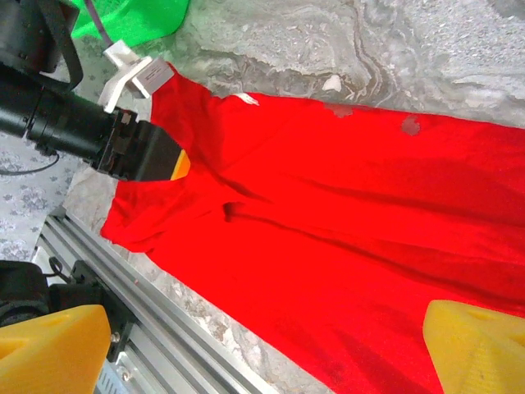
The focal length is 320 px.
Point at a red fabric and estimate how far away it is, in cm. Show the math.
Position in the image: (320, 219)
Opposite edges: (299, 363), (339, 105)
Size in pixels = √((339 − 299)² + (363 − 105)²) = 261 px
Actual size ≈ 23.1 cm
Depth = focal length × actual size / size in pixels = 320 × 23.1 / 261 = 28.3 cm
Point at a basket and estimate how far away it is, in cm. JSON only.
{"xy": [137, 22], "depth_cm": 48.5}
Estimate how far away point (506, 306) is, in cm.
20.0
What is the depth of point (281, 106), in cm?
34.2
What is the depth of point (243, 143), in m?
0.361
